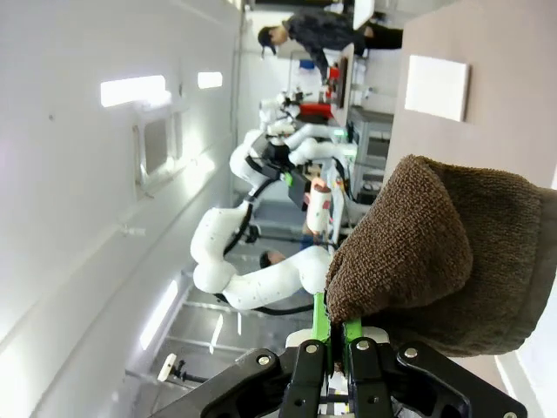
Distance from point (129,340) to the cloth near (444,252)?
306.7cm
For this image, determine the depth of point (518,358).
26.6cm
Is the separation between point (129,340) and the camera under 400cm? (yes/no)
yes
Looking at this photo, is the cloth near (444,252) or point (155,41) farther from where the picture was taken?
point (155,41)
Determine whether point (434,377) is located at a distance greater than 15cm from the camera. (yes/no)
no
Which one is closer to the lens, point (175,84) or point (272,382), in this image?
point (272,382)
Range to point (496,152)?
37.0cm
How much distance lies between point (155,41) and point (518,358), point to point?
323.9cm
